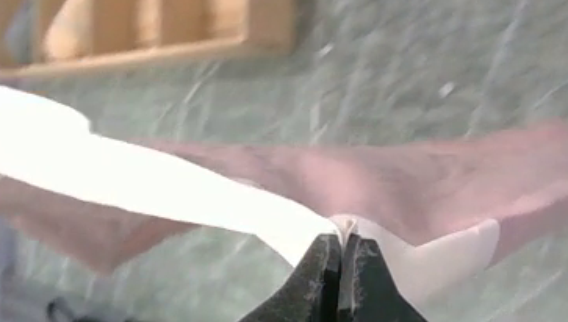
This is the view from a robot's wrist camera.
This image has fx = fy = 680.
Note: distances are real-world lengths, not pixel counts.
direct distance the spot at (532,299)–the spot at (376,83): 18.4 cm
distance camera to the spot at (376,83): 48.0 cm
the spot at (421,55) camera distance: 45.1 cm
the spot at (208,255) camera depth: 61.8 cm
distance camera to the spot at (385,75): 47.3 cm
